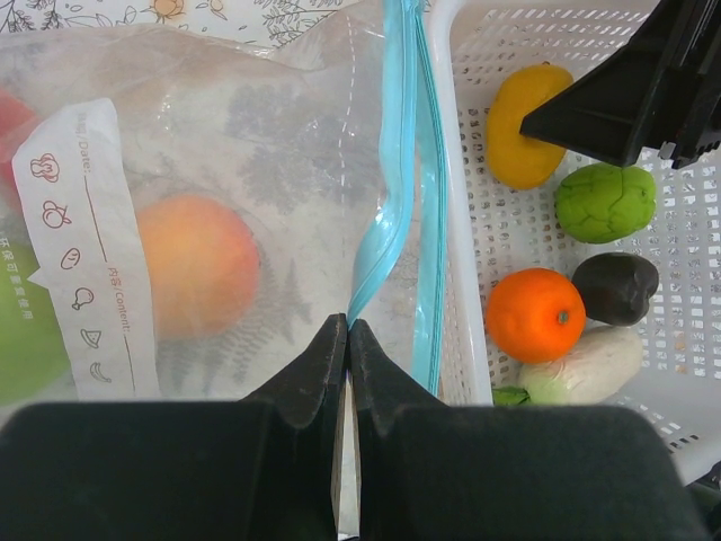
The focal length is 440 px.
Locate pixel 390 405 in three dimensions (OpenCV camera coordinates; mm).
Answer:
(7, 23, 78)

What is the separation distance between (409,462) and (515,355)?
0.332m

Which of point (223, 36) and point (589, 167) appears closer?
point (223, 36)

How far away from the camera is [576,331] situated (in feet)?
1.098

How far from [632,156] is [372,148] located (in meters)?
0.164

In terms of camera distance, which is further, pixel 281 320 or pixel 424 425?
pixel 281 320

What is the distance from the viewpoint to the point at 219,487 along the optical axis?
3.0 centimetres

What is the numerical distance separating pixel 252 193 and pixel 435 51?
146mm

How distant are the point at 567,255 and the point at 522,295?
10.3 centimetres

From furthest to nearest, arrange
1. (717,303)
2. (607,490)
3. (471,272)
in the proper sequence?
(717,303) → (471,272) → (607,490)

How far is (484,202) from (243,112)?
202 millimetres

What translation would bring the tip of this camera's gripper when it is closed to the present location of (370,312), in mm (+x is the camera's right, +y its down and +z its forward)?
(15, 11, 187)

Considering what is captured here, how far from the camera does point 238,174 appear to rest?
29.6cm

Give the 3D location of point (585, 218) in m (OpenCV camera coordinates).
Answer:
(0.188, -0.046, 0.353)

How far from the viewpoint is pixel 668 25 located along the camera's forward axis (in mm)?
222

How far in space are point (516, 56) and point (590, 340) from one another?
232mm

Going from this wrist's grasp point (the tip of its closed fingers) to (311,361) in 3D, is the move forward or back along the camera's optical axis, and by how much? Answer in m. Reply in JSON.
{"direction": "back", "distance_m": 0.047}

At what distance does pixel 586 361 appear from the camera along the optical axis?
1.148 feet

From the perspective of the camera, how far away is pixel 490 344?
367 millimetres

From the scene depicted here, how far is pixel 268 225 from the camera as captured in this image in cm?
30.6

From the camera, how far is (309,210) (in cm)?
31.6

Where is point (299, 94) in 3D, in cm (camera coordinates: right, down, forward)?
(-3.7, -12.6, 30.8)

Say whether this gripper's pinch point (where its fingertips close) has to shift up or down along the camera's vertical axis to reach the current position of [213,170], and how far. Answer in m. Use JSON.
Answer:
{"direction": "up", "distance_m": 0.086}

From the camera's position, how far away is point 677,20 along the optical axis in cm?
21.5

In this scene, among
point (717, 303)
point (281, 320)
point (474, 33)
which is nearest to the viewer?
point (474, 33)

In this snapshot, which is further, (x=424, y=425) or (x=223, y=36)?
(x=223, y=36)

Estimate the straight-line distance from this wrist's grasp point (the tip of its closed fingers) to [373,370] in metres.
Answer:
0.053
